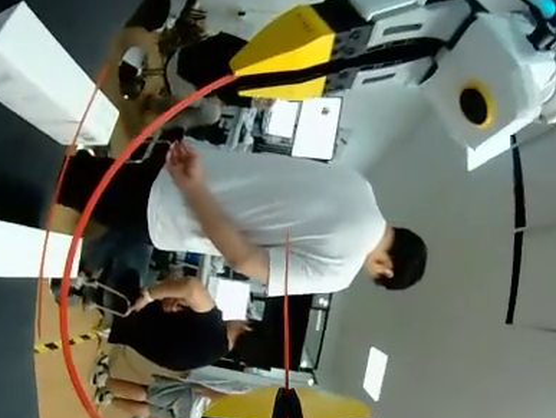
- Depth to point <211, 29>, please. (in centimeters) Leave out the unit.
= 270.5
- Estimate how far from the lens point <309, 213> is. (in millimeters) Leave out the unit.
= 853
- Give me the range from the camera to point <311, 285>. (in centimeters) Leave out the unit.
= 84.2
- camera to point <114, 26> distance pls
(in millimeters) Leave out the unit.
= 472
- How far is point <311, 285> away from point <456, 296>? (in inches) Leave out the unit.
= 74.4
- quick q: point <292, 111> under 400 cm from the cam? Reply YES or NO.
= YES
